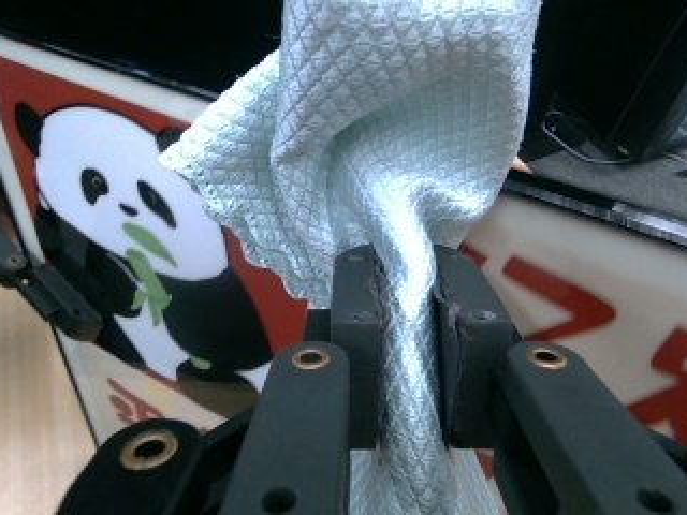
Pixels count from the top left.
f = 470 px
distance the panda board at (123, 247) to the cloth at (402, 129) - 0.142 m
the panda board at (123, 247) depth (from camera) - 0.188 m
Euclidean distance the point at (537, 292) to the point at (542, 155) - 1.591 m
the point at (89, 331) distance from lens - 0.226 m
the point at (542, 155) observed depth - 1.520 m
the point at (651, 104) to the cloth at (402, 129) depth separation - 1.208 m
